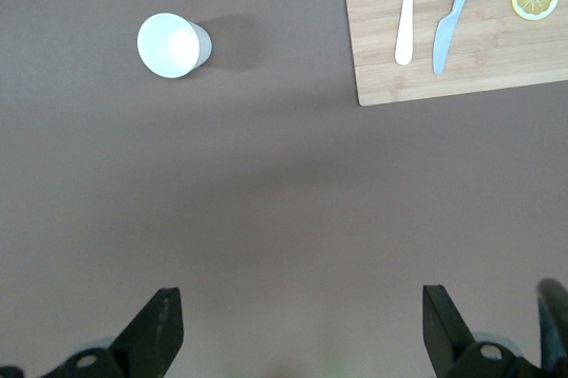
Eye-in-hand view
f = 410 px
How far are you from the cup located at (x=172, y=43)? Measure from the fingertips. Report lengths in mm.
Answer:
422 millimeters
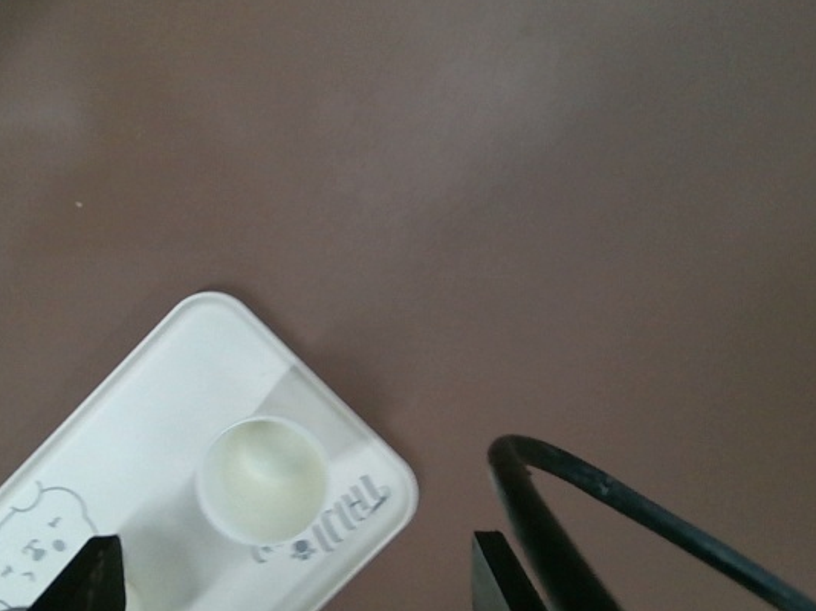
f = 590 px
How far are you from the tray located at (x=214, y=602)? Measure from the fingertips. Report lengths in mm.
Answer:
315 millimeters
